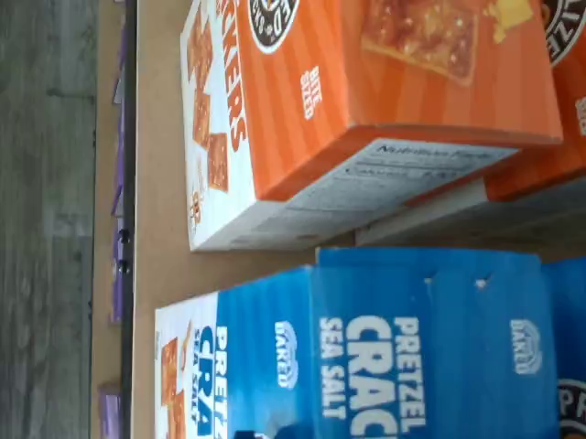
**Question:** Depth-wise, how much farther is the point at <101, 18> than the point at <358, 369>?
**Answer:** 899 millimeters

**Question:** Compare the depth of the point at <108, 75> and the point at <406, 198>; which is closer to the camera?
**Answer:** the point at <406, 198>

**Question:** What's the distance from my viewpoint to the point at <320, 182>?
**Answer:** 187 millimeters

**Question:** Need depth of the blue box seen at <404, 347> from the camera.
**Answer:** 124 millimeters

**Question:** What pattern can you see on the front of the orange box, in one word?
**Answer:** Stripes

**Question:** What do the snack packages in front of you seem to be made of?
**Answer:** Thin printed cardboard

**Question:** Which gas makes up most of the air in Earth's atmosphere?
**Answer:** Nitrogen

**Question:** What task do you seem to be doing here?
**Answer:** I seem to be handling or inspecting boxes of crackers on a shelf.

